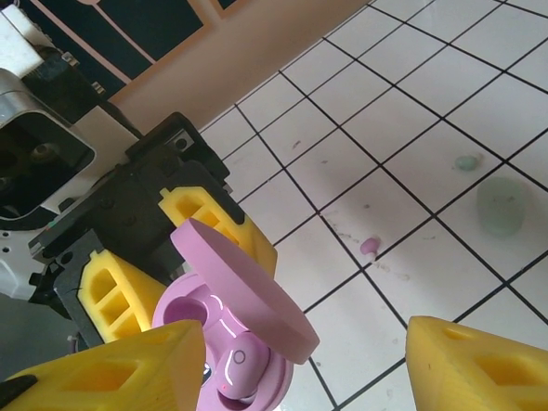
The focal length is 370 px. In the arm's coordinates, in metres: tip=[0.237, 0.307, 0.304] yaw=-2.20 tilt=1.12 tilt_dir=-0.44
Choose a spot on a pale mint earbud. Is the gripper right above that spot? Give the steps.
Pale mint earbud: pixel (466, 162)
Where the gripper would land: (311, 342)
Error right in the picture ≈ 0.097 m
Error up in the picture ≈ 0.252 m
Picture right, in the arm's axes = (cos(yaw), sin(yaw)) = (cos(-2.20), sin(-2.20)) = (-0.589, -0.808)
Picture up, in the arm's axes = (-sin(yaw), cos(yaw)) = (0.808, -0.589)
Move = error right * picture right + error up * picture up = 0.097 * (-0.589, -0.808) + 0.252 * (0.808, -0.589) = (0.146, -0.227) m
New position = tip + move = (0.237, 0.307) + (0.146, -0.227) = (0.383, 0.080) m
Length of the move = sqrt(0.146^2 + (-0.227)^2) = 0.270 m
Lined up (within 0.02 m)? 0.270 >= 0.02, so no
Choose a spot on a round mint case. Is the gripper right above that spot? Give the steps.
Round mint case: pixel (502, 205)
Where the gripper would land: (311, 342)
Error right in the picture ≈ 0.115 m
Error up in the picture ≈ 0.192 m
Picture right, in the arm's axes = (cos(yaw), sin(yaw)) = (cos(-2.20), sin(-2.20)) = (-0.589, -0.808)
Picture up, in the arm's axes = (-sin(yaw), cos(yaw)) = (0.808, -0.589)
Move = error right * picture right + error up * picture up = 0.115 * (-0.589, -0.808) + 0.192 * (0.808, -0.589) = (0.087, -0.206) m
New position = tip + move = (0.237, 0.307) + (0.087, -0.206) = (0.324, 0.101) m
Length of the move = sqrt(0.087^2 + (-0.206)^2) = 0.224 m
Lined up (within 0.02 m)? 0.224 >= 0.02, so no
